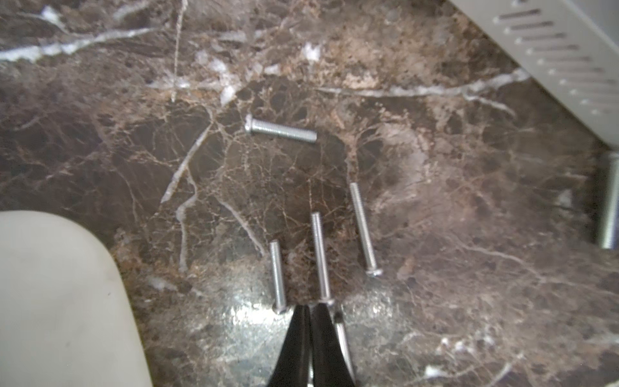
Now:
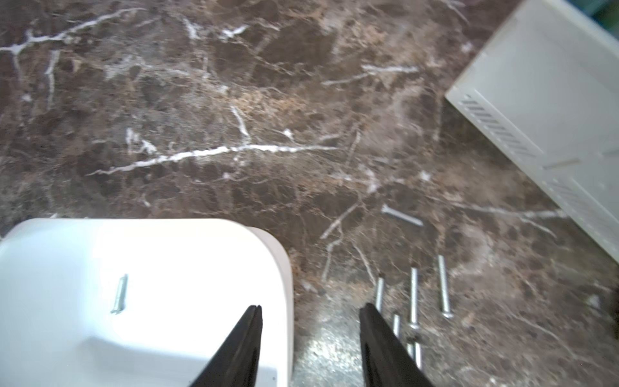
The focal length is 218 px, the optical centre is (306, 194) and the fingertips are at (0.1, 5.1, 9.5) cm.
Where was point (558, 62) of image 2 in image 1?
out of view
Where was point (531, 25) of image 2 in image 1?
out of view
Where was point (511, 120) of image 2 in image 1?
out of view
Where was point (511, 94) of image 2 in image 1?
out of view
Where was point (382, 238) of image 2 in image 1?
[261, 177]
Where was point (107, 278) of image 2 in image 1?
out of view
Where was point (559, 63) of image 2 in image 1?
out of view
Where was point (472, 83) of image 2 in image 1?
out of view
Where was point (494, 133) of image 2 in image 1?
out of view
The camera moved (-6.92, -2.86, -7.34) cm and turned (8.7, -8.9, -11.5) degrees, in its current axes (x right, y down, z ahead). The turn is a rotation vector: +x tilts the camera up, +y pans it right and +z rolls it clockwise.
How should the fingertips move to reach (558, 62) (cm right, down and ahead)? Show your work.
In image 1: out of view, so can't triangulate
Depth by eye ~ 10.4 cm
Right of the camera ~ 12.1 cm
Down from the camera ~ -5.9 cm
Offset = (right, down, depth) - fingertips = (12.1, -5.9, 10.4) - (0.1, 5.1, 9.5) = (12.0, -11.0, 0.9) cm
Between the fingers? no
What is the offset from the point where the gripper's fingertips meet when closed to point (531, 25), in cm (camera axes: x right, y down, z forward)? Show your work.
In image 1: out of view, so can't triangulate
Depth by eye ~ 10.3 cm
Right of the camera ~ 10.7 cm
Down from the camera ~ -7.5 cm
Offset = (right, down, depth) - fingertips = (10.7, -7.5, 10.3) - (0.1, 5.1, 9.5) = (10.6, -12.6, 0.8) cm
Between the fingers? no
